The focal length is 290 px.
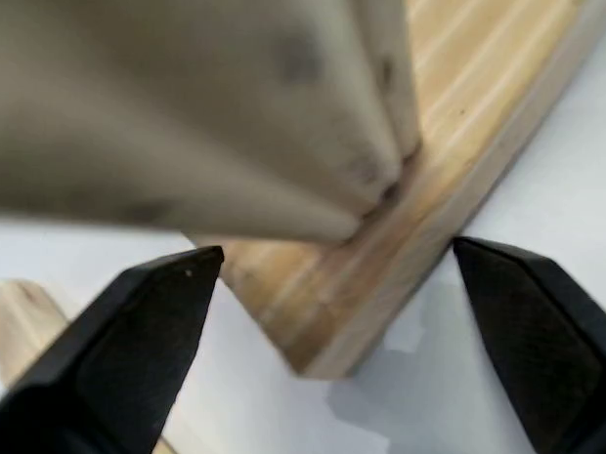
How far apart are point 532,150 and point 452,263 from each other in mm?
49

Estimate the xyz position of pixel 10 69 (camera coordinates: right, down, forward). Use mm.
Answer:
(-32, -17, 33)

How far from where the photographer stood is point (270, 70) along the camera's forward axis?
0.151 feet

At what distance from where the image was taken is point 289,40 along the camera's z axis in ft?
0.149

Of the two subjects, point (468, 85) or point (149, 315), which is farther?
point (468, 85)

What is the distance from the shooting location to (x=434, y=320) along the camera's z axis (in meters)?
0.099

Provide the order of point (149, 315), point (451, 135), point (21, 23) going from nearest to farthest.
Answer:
1. point (21, 23)
2. point (149, 315)
3. point (451, 135)

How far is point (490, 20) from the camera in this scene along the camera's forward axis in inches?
3.73

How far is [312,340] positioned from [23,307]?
20.4 cm

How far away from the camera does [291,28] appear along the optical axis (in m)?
0.045

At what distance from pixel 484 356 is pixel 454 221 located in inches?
1.71

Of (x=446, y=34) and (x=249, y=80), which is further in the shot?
(x=446, y=34)

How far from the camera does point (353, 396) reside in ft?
0.332

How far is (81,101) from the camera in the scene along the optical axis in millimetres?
35

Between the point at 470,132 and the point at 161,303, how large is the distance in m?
0.094

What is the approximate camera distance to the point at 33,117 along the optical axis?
0.116ft

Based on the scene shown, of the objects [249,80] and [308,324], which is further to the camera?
[308,324]

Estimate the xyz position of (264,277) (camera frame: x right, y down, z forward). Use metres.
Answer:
(-0.014, 0.018, 0.105)

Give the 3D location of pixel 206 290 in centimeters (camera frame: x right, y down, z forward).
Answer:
(-2.8, 1.9, 8.7)

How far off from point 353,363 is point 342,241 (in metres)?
0.045

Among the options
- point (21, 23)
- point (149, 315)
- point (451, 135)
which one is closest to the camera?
point (21, 23)

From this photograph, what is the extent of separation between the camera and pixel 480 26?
0.318 ft

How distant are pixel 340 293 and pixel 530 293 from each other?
47 mm
